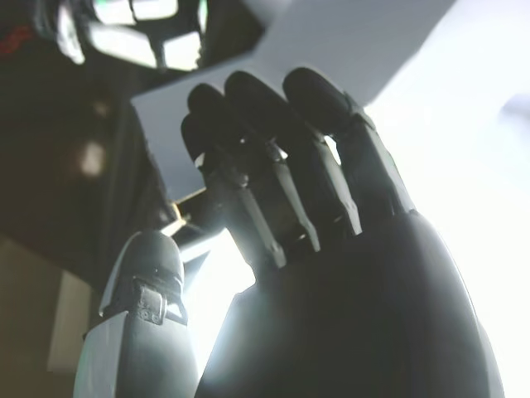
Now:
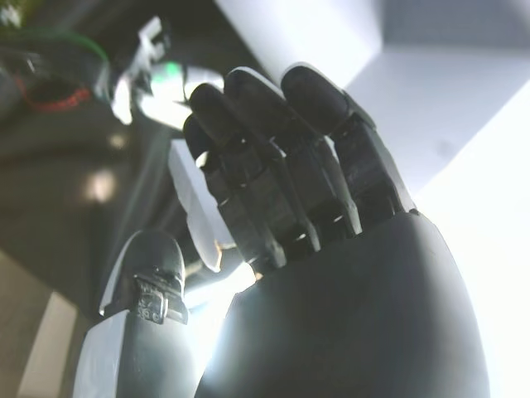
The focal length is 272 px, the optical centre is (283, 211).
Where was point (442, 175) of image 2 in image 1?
[425, 45]
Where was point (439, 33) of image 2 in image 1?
out of view
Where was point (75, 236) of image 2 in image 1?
[65, 208]
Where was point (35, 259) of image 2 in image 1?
[29, 236]
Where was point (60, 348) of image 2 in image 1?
[80, 321]
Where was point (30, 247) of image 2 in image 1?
[21, 224]
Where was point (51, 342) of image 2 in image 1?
[71, 316]
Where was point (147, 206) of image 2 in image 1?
[132, 168]
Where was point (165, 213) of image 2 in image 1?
[151, 174]
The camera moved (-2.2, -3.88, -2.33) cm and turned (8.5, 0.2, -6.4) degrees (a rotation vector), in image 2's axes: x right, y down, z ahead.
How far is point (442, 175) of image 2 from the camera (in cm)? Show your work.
Same point in image 1: (425, 45)
Lens distortion: small
Without the rotation = (425, 45) rotated by (-8.5, -0.2, 6.4) degrees = (428, 111)
Shift in y = 111 - 175 = -64 px
Pixels from centre = 111 - 211 = -100 px
Depth = (focal length * move down - pixels from centre * move ahead) / shift = (272 * (-3.88) - (-100) * (-2.33)) / (-64) = (-1055.36 - 233) / (-64) = -1288.36 / (-64) = 20.1 cm
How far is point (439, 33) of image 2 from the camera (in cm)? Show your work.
Same point in image 1: out of view, so can't triangulate
Depth by eye ~ 26.7 cm
